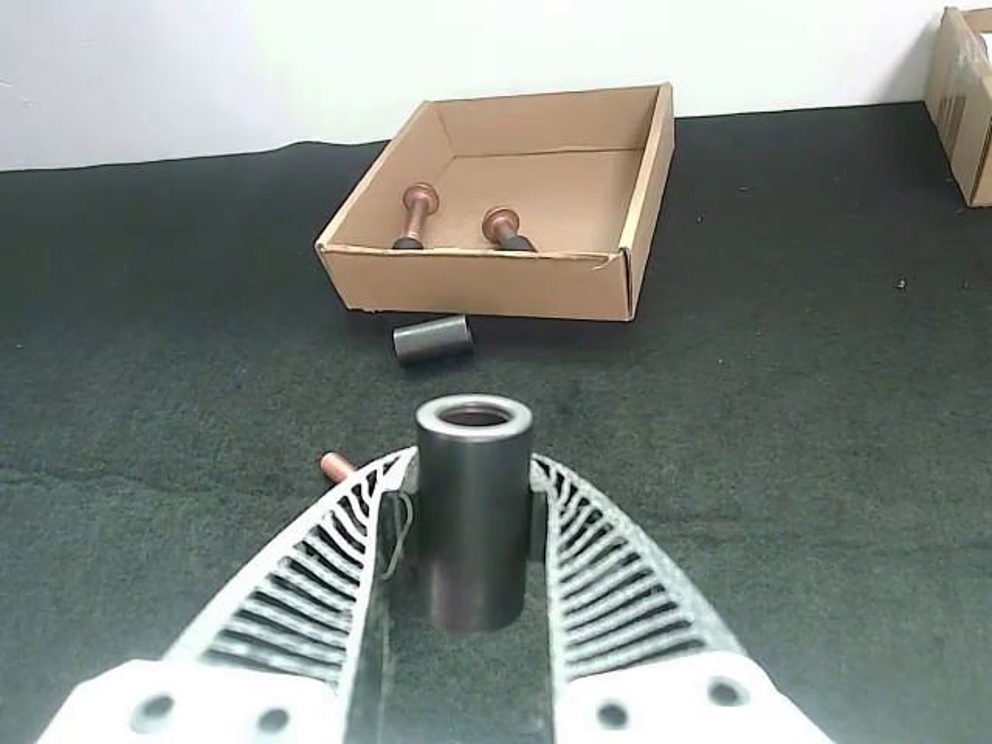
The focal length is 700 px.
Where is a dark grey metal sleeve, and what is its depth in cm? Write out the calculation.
Position in the image: (473, 520)
Edge pixels: (475, 394), (475, 630)
Size in pixels = 630 − 394 = 236 px
True size ≈ 4.0 cm
Distance = focal length × true size / size in pixels = 700 × 4.0 / 236 = 11.9 cm
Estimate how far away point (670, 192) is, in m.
0.393
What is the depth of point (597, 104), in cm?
41.3
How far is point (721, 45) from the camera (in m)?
0.407
